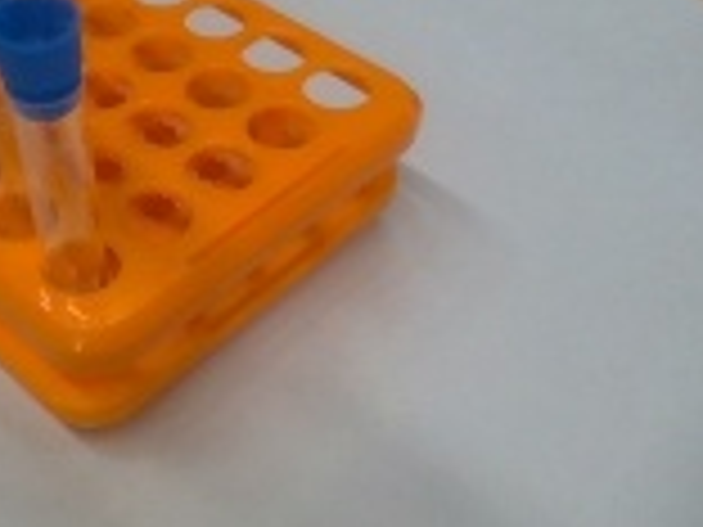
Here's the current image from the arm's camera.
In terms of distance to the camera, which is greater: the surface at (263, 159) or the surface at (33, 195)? The surface at (263, 159)
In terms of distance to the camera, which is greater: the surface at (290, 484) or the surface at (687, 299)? The surface at (687, 299)
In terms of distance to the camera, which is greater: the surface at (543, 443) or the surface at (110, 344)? The surface at (543, 443)
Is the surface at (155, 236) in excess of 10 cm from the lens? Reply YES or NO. YES
